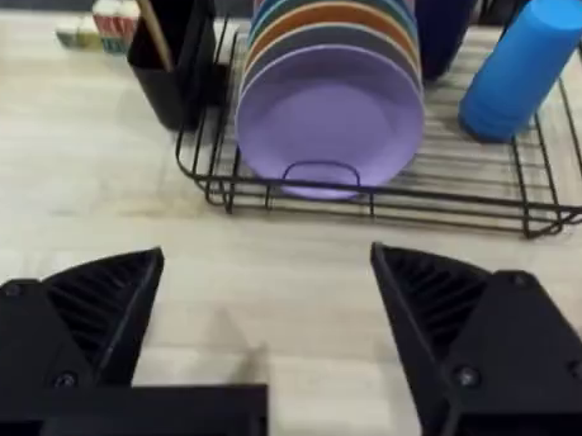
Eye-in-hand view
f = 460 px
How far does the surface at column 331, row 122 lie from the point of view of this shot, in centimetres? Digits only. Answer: 45.4
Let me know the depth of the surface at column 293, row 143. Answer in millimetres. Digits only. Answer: 470
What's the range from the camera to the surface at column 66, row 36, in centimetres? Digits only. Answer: 58.6
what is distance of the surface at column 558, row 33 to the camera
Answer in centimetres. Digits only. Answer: 41.8
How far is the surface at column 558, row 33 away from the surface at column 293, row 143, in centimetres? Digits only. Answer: 25.1
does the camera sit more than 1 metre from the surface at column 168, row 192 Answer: no
